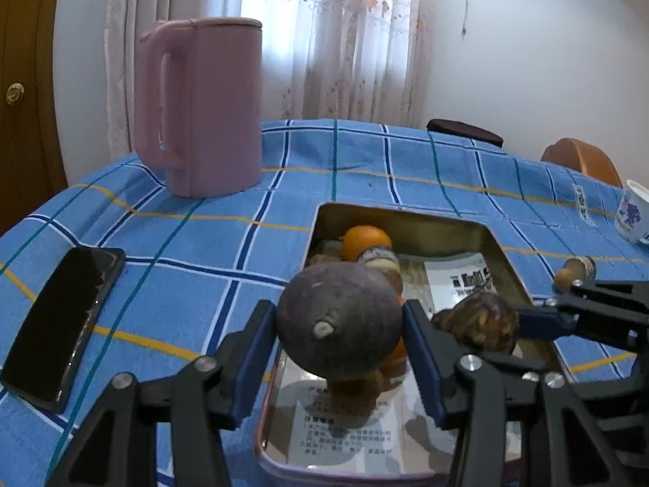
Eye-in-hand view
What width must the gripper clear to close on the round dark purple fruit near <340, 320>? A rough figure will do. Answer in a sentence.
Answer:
It measures about 2 inches.
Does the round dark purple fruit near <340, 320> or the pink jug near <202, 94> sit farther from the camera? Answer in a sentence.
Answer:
It would be the pink jug.
